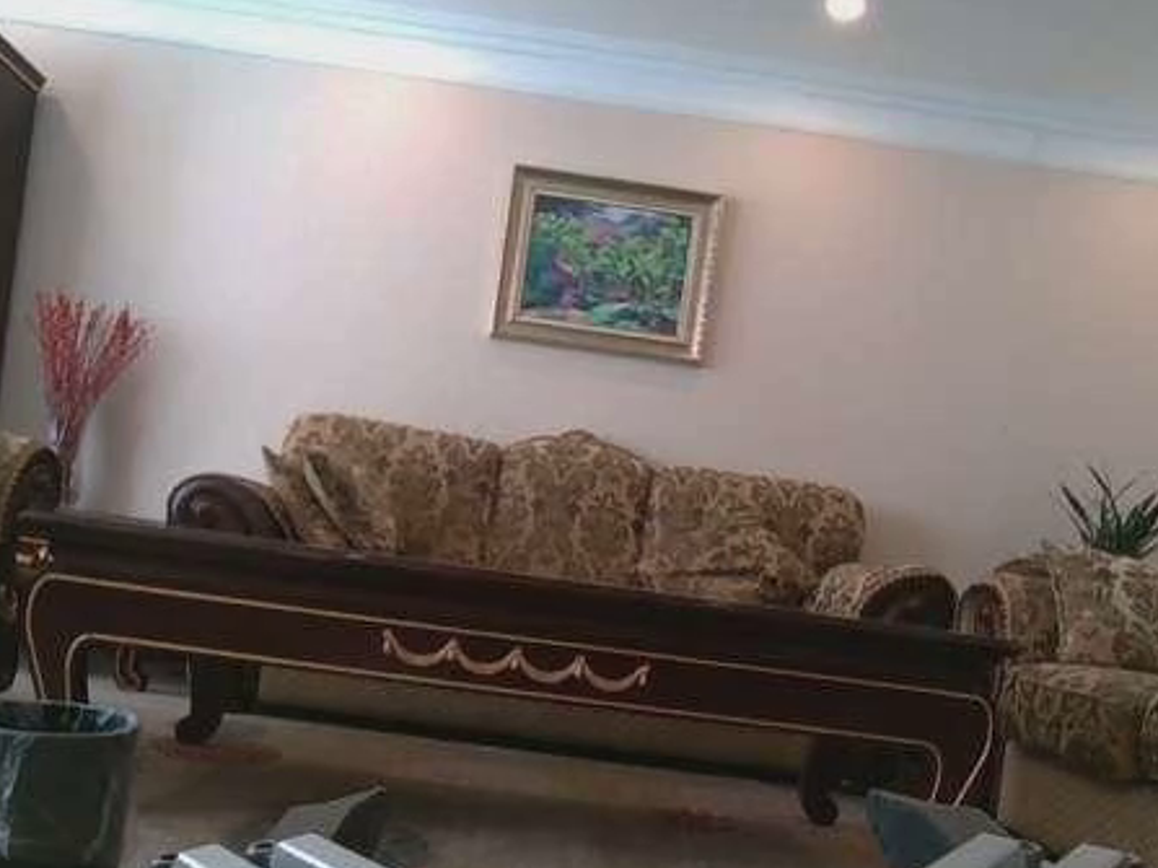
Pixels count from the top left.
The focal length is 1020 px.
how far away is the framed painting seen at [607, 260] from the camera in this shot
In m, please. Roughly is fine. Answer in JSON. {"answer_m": 3.78}
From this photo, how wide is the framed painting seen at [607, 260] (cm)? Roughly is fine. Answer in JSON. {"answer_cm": 77}
